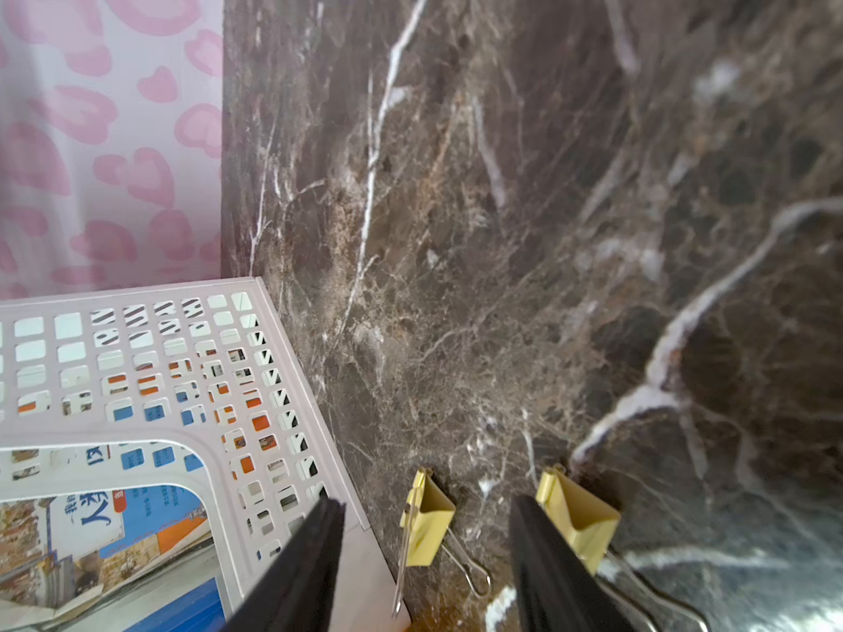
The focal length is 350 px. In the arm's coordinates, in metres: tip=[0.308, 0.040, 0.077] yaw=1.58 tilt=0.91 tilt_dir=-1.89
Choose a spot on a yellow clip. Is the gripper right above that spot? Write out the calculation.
Yellow clip: at (580, 514)
Spot straight below the gripper: (557, 435)
Gap right in the image ≈ 0.017 m
Gap up in the image ≈ -0.015 m
Image right, in the arm's axes = (cos(yaw), sin(yaw)) = (cos(1.58), sin(1.58)) = (-0.009, 1.000)
Image up, in the arm's axes = (-sin(yaw), cos(yaw)) = (-1.000, -0.009)
Move = gap right · image right + gap up · image up = 0.017 · (-0.009, 1.000) + (-0.015) · (-1.000, -0.009) = (0.015, 0.017) m
Goal = tip + move = (0.308, 0.040) + (0.015, 0.017) = (0.323, 0.057) m
Distance to move = √(0.015² + 0.017²) = 0.023 m
Lined up (within 0.02 m)? 0.023 ≥ 0.02, so no
